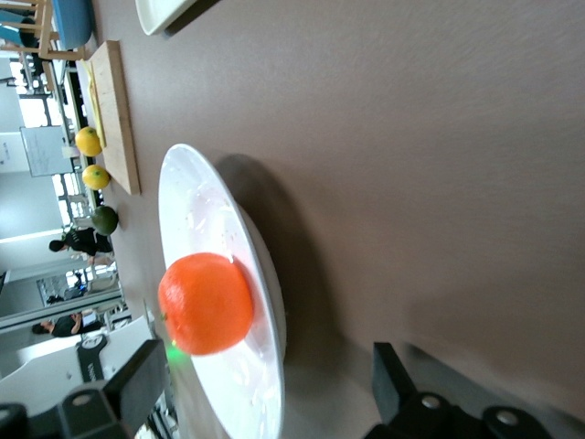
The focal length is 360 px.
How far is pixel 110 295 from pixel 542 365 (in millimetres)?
1521

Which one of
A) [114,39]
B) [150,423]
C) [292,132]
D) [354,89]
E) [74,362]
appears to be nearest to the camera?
[354,89]

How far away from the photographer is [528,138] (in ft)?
0.315

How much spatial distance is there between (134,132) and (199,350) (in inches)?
17.03

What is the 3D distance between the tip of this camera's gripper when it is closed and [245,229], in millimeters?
61

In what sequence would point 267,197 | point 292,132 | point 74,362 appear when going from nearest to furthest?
point 292,132 < point 267,197 < point 74,362

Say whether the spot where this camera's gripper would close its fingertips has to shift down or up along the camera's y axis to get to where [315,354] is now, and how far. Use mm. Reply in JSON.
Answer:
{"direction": "down", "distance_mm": 21}

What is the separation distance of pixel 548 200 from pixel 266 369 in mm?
205

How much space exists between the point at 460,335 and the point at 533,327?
0.026m

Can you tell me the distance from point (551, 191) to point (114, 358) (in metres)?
0.805

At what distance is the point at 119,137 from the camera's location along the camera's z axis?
1.974 feet

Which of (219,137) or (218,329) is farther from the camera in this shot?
(219,137)

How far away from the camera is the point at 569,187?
0.296 ft

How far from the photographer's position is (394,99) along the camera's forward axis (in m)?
0.131

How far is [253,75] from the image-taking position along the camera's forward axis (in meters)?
0.213

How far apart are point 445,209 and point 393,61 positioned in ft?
0.186

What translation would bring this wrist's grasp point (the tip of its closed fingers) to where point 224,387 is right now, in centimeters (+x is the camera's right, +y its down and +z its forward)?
(-4.8, 8.0, 13.2)

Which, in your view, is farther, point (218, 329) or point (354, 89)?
point (218, 329)

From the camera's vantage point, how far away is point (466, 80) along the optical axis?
0.107 meters

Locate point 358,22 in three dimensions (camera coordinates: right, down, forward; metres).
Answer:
(0.025, -0.078, 0.138)

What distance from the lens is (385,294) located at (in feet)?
0.505

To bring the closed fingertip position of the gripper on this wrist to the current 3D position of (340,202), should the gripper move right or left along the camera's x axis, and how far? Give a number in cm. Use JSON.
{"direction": "right", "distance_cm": 3.2}

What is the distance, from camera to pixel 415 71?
0.398 feet

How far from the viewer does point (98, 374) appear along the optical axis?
680 millimetres

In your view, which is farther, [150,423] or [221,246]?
[150,423]

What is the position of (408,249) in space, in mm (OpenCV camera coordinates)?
(44, 11, 139)

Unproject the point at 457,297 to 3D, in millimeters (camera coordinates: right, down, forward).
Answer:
(57, 27, 124)
